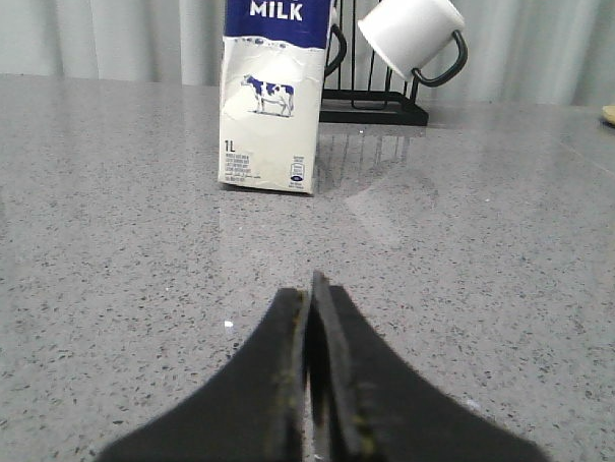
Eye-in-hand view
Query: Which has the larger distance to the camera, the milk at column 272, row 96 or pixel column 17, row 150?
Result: pixel column 17, row 150
